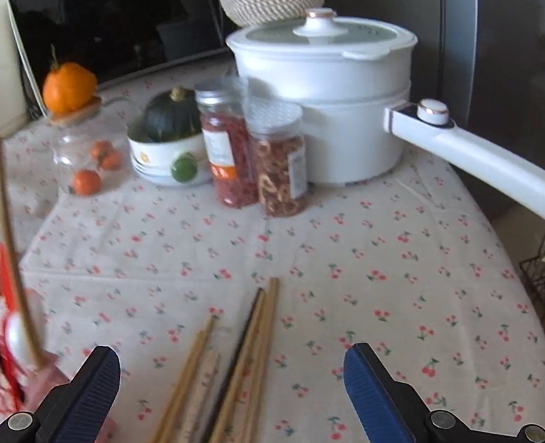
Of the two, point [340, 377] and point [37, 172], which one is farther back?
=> point [37, 172]
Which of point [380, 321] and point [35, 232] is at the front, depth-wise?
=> point [380, 321]
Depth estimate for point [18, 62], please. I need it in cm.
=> 49.3 centimeters
